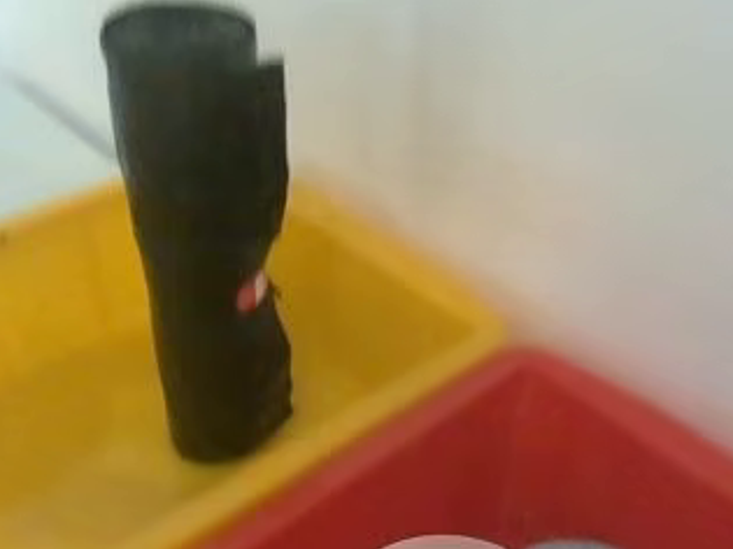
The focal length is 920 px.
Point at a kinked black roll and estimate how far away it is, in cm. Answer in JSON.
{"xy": [196, 98], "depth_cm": 23.5}
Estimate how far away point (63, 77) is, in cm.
51.0
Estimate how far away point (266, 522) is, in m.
0.24
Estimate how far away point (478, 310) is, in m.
0.31
